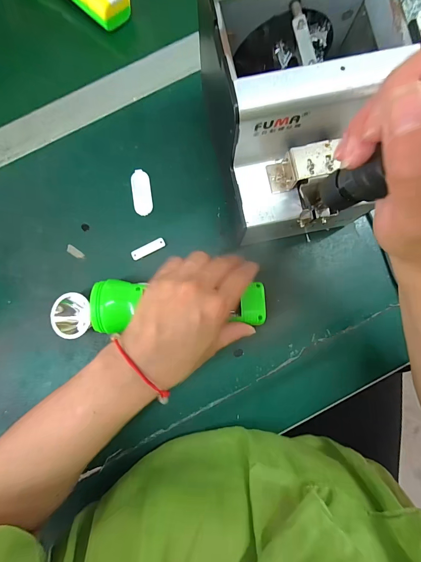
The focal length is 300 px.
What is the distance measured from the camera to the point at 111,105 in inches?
13.45

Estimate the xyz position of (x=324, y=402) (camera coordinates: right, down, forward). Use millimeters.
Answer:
(120, 128, 310)

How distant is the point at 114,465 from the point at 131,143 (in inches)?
13.77

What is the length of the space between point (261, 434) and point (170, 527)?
117mm

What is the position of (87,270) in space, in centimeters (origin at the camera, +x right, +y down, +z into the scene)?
(-13.6, -1.1, 32.8)

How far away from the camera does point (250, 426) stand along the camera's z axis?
1.004 ft

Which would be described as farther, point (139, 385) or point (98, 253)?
point (98, 253)

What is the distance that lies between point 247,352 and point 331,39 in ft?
0.967

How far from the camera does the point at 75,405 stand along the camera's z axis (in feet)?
0.692

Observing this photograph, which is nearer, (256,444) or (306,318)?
(256,444)

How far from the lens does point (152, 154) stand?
0.336 meters

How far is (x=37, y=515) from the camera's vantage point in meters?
0.221

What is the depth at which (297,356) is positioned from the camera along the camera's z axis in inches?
12.37

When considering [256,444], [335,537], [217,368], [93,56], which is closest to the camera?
[335,537]

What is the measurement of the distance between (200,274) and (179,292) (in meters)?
0.024

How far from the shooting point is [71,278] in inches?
12.77

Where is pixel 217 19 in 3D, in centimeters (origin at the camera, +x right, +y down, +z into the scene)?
(0.5, -17.5, 19.7)

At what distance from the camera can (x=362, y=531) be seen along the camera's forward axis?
18.8 cm

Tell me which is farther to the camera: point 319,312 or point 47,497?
point 319,312

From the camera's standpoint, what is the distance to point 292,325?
320 millimetres

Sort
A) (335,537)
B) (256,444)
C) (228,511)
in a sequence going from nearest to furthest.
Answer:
1. (335,537)
2. (228,511)
3. (256,444)

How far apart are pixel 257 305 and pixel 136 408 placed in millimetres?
141

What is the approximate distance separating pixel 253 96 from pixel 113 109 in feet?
0.741
